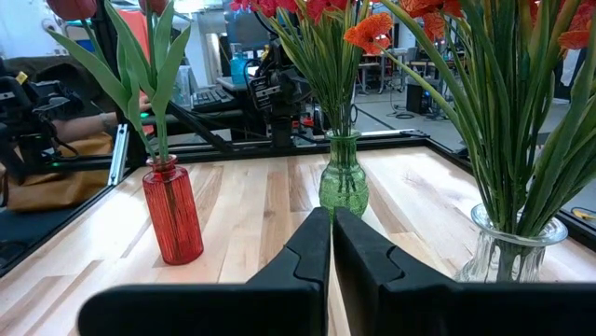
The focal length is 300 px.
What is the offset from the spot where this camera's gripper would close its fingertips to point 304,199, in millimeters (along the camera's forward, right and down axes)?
(419, -7, 34)

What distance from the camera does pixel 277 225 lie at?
45.0 cm

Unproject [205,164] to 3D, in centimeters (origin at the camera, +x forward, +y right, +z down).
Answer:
(72.6, -23.6, -1.1)

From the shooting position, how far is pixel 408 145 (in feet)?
2.556

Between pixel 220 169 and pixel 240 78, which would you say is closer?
pixel 220 169

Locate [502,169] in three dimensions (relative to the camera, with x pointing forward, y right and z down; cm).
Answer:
(17.9, 11.9, 0.0)

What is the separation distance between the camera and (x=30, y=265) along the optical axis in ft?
1.287

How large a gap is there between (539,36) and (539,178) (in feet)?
0.244

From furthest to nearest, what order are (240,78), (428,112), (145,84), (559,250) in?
1. (428,112)
2. (240,78)
3. (559,250)
4. (145,84)

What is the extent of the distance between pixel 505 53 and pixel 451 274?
259mm

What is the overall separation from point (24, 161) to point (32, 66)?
0.772m

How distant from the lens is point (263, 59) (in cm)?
67.9

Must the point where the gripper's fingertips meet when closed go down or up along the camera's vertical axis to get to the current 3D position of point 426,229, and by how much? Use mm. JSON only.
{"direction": "down", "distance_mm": 65}

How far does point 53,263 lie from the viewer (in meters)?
0.395

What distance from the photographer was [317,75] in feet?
1.182

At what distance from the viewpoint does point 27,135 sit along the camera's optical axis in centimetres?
68.5

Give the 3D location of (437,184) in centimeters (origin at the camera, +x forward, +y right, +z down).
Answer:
(55.5, 24.7, 2.8)

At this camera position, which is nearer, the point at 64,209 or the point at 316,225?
the point at 316,225

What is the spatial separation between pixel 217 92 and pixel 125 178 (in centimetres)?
62.4

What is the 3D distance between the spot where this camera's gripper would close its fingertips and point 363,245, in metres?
0.036

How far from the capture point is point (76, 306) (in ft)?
1.052

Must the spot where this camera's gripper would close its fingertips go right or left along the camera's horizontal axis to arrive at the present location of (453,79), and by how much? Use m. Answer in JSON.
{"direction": "right", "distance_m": 0.080}

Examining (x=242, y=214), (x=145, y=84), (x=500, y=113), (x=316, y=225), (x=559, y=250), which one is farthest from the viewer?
(x=242, y=214)

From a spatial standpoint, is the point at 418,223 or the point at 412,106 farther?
the point at 412,106

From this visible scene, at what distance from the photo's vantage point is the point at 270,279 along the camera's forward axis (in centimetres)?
5.8

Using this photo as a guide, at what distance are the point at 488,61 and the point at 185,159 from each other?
27.66 inches

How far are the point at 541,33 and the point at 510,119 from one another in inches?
1.72
